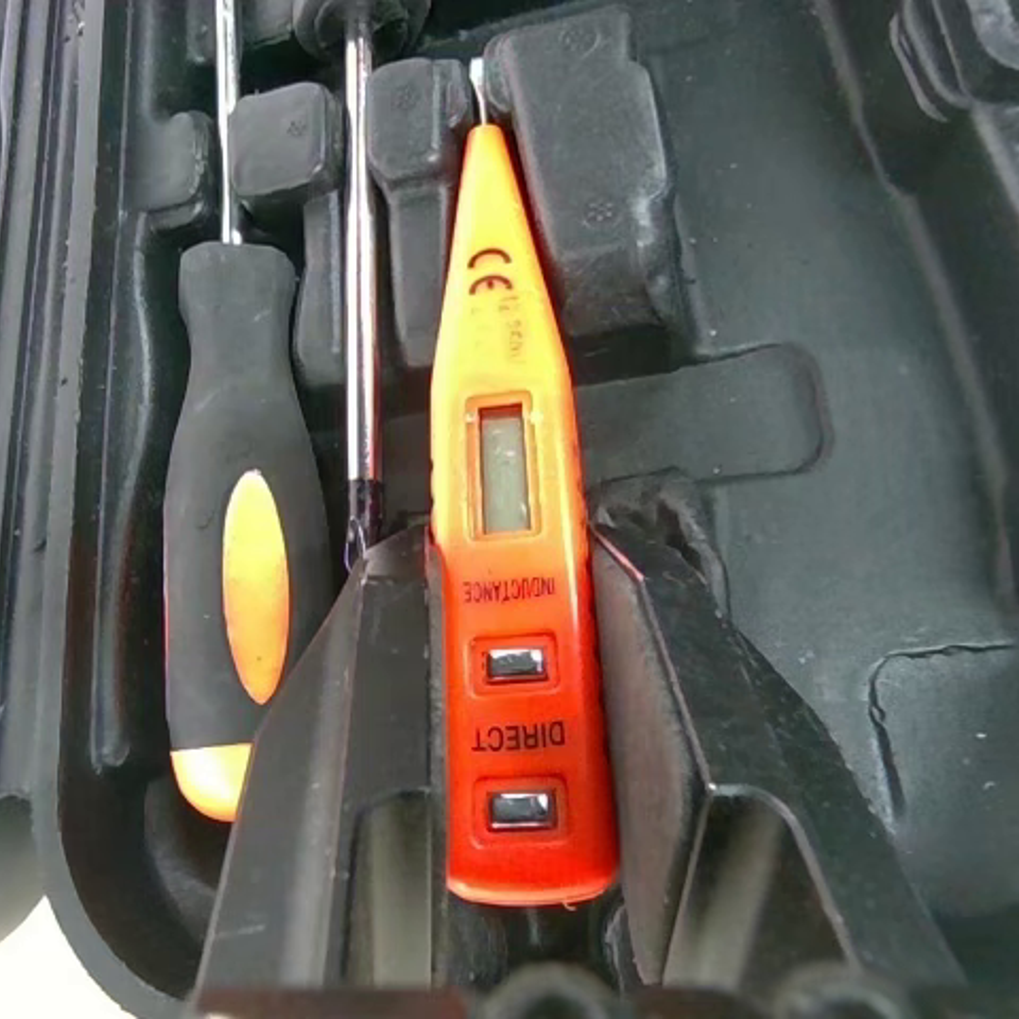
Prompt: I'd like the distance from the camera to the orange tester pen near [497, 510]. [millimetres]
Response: 92

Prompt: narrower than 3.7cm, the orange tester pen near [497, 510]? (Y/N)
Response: Y

